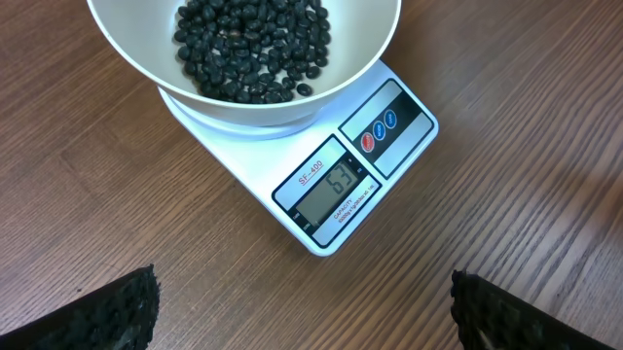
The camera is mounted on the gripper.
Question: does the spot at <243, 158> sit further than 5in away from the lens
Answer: Yes

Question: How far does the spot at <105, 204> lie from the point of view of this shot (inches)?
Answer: 8.9in

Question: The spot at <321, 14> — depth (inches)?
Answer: 9.4in

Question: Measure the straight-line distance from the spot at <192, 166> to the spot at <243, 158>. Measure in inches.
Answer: 1.9in

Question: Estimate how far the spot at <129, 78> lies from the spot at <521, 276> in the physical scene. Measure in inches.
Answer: 14.3in

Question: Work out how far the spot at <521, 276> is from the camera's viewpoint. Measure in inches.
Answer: 10.4in

